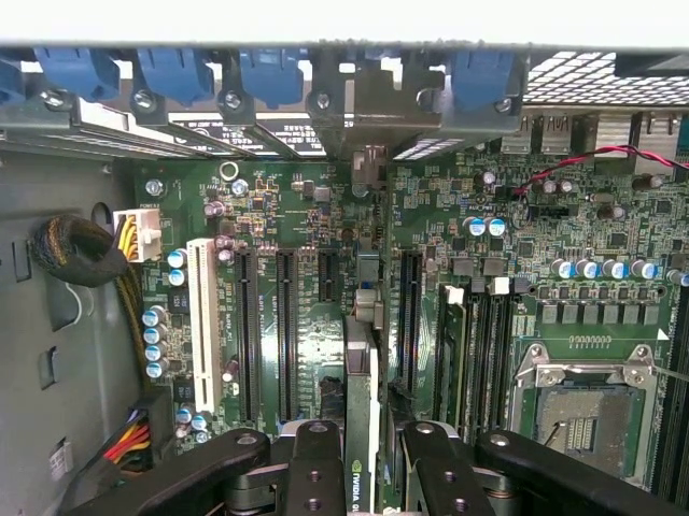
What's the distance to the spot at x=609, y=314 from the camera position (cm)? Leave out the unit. 21.0
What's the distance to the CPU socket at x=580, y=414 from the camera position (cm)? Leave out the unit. 22.4
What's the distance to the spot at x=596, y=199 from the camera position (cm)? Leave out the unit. 20.6
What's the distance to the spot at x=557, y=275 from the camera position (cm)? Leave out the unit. 21.2
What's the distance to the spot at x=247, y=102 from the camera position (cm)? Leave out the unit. 9.5
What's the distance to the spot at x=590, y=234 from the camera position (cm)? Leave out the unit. 20.9
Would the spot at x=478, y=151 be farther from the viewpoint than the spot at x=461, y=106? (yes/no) yes
